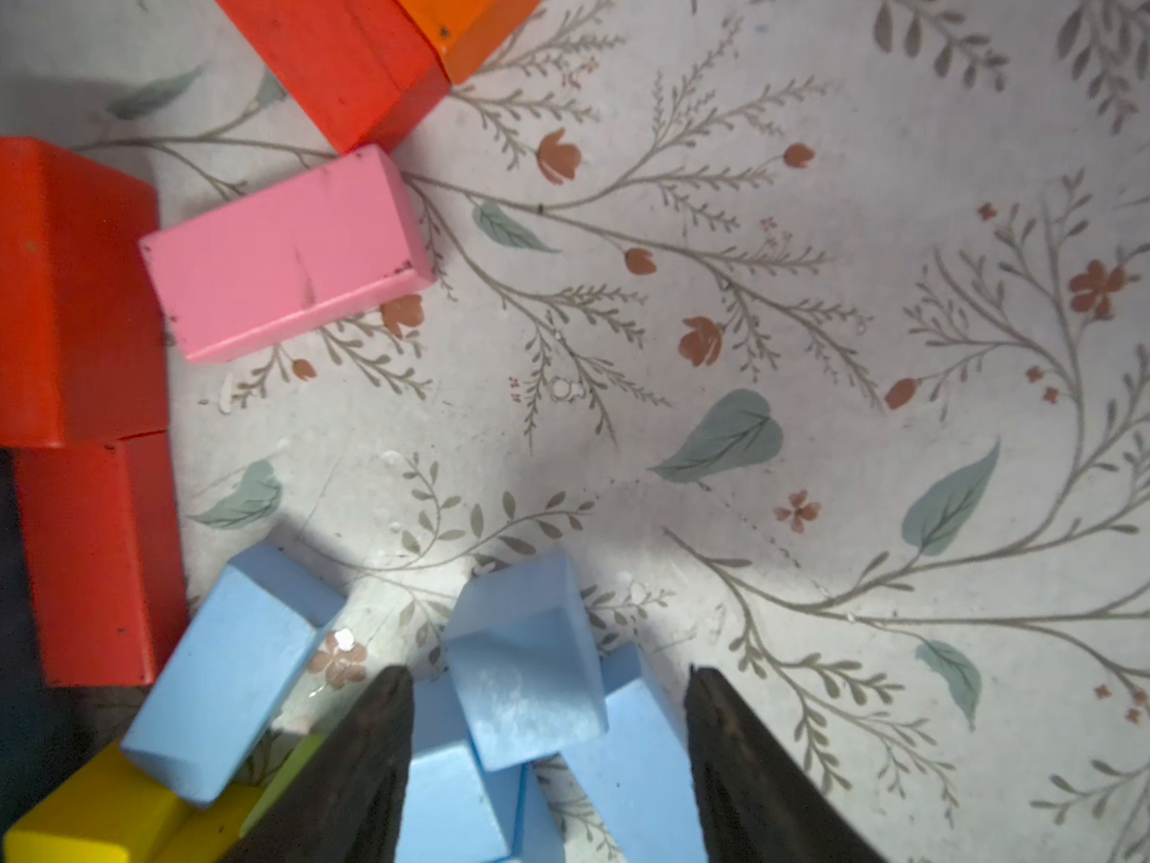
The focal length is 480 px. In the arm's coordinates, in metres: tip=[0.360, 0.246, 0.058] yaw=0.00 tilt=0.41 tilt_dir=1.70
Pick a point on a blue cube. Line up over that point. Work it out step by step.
Blue cube: pixel (629, 768)
Going straight down, the gripper lands at: (556, 667)
Error right in the picture ~ 0.018 m
Error up in the picture ~ -0.033 m
Picture right, in the arm's axes = (cos(yaw), sin(yaw)) = (cos(0.00), sin(0.00)) = (1.000, 0.000)
Picture up, in the arm's axes = (-sin(yaw), cos(yaw)) = (0.000, 1.000)
Move = error right * picture right + error up * picture up = 0.018 * (1.000, 0.000) + (-0.033) * (0.000, 1.000) = (0.018, -0.033) m
Goal = tip + move = (0.360, 0.246) + (0.018, -0.033) = (0.378, 0.213) m
Length of the move = sqrt(0.018**2 + (-0.033)**2) = 0.038 m
Lined up before the move (within 0.02 m)? 0.038 >= 0.02, so no
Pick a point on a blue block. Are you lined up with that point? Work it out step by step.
Blue block: pixel (265, 615)
Going straight down, the gripper lands at: (556, 667)
Error right in the picture ~ -0.075 m
Error up in the picture ~ 0.003 m
Picture right, in the arm's axes = (cos(yaw), sin(yaw)) = (cos(0.00), sin(0.00)) = (1.000, 0.000)
Picture up, in the arm's axes = (-sin(yaw), cos(yaw)) = (0.000, 1.000)
Move = error right * picture right + error up * picture up = -0.075 * (1.000, 0.000) + 0.003 * (0.000, 1.000) = (-0.075, 0.003) m
Goal = tip + move = (0.360, 0.246) + (-0.075, 0.003) = (0.285, 0.249) m
Length of the move = sqrt((-0.075)**2 + 0.003**2) = 0.075 m
Lined up (within 0.02 m)? 0.075 >= 0.02, so no
